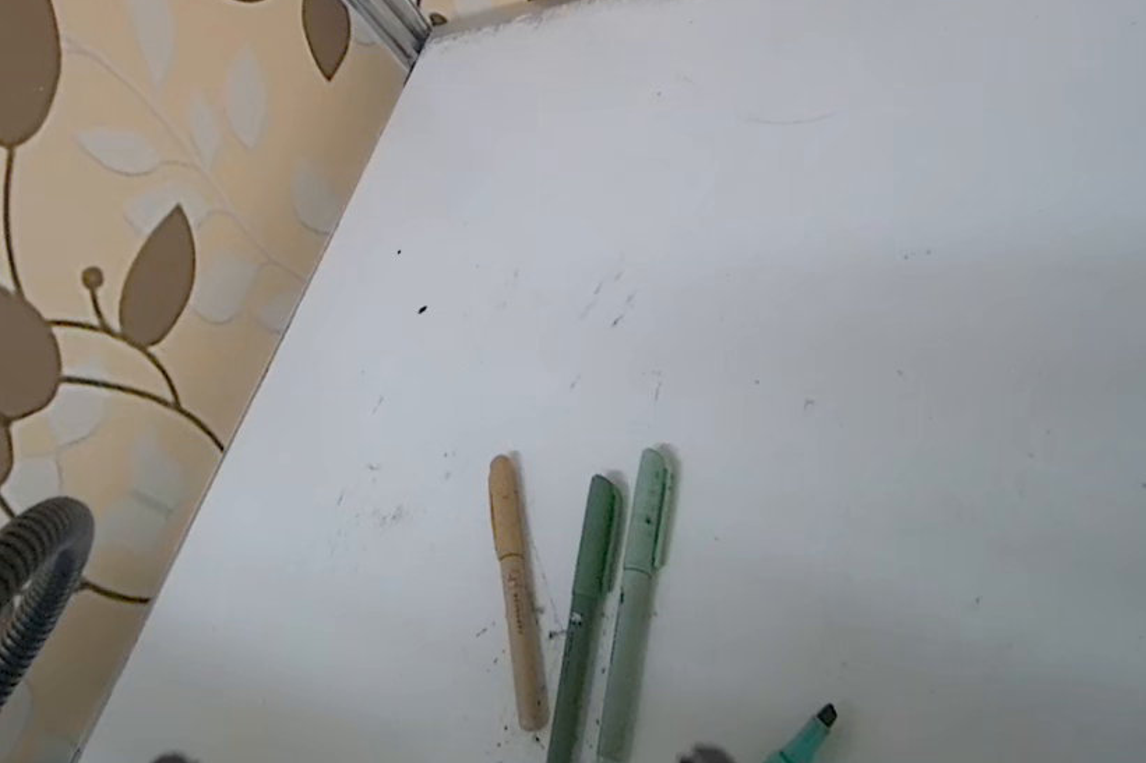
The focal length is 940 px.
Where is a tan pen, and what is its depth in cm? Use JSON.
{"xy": [500, 472], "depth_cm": 52.2}
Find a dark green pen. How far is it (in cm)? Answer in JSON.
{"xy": [602, 488], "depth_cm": 47.2}
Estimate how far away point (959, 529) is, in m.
0.370
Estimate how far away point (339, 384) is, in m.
0.674
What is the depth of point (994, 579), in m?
0.353
